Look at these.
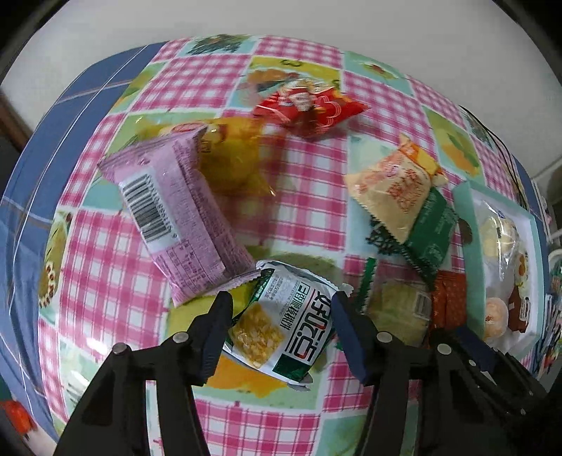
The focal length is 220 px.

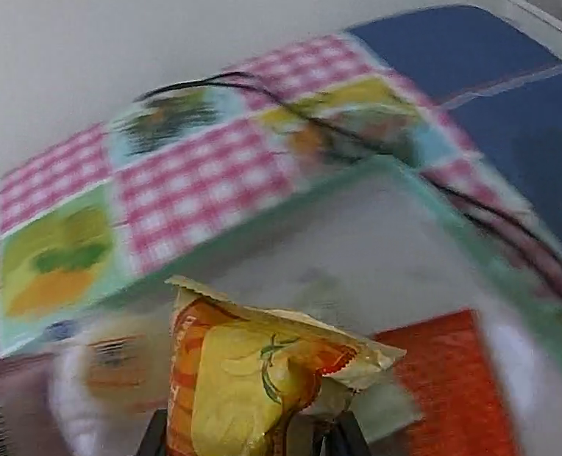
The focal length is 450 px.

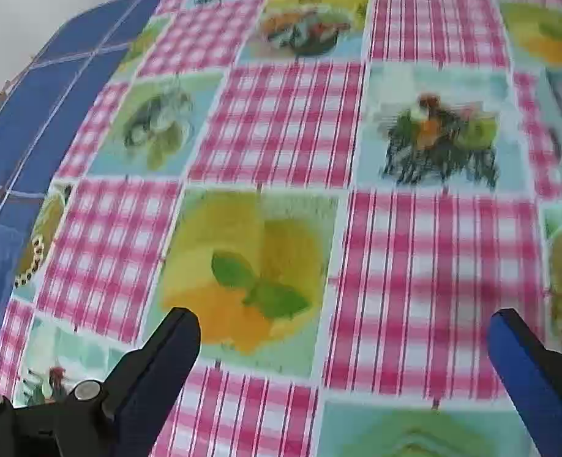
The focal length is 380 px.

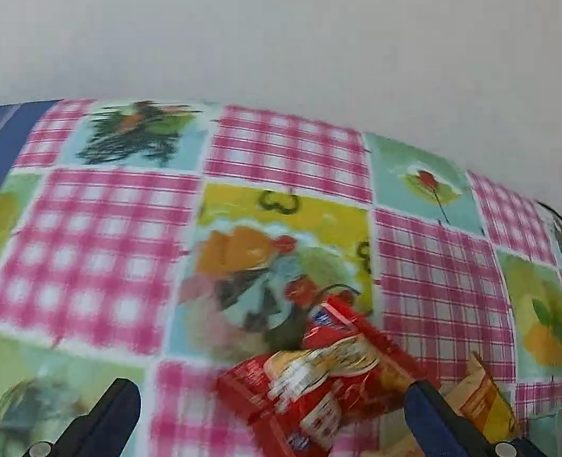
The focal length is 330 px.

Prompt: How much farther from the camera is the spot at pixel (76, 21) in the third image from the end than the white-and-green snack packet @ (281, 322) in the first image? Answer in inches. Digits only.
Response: 9.7

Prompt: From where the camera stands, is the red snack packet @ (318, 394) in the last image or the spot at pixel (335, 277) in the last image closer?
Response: red snack packet @ (318, 394) in the last image

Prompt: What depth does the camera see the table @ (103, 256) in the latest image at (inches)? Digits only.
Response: 6.9

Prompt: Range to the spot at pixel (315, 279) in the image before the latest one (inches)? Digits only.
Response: 8.7

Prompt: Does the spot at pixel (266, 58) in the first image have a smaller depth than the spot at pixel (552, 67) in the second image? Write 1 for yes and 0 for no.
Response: 1

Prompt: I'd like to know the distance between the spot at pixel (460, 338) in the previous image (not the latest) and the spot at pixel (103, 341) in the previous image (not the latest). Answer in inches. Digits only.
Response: 9.2

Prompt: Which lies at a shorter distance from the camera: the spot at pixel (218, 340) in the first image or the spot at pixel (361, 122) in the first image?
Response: spot at pixel (218, 340) in the first image

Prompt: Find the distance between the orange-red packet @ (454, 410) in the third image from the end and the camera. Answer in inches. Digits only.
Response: 7.8

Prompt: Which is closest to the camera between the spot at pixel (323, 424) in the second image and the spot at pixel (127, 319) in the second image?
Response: spot at pixel (323, 424) in the second image

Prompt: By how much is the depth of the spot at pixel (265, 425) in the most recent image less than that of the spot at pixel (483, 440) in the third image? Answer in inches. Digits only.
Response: 1.4

